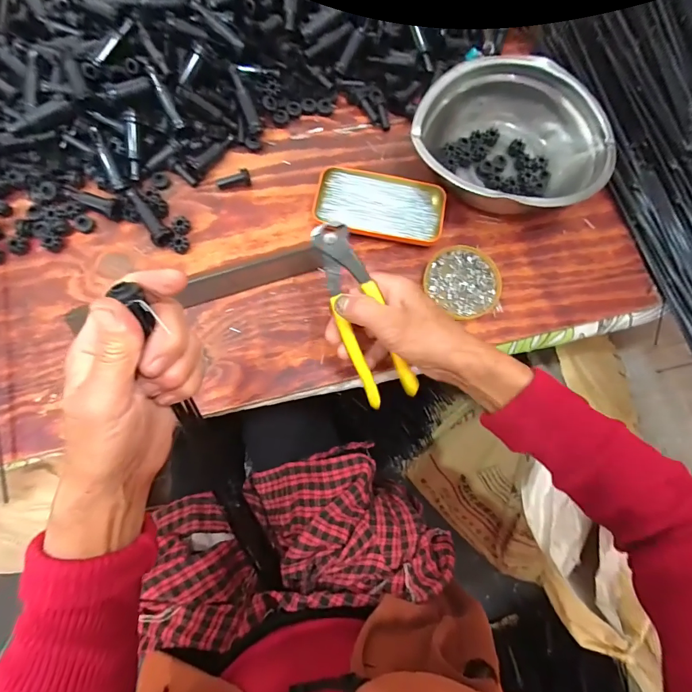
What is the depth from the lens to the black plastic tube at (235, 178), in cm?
44.4
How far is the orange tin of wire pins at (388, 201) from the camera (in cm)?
44.4
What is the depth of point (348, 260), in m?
0.337
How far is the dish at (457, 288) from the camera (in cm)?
43.0
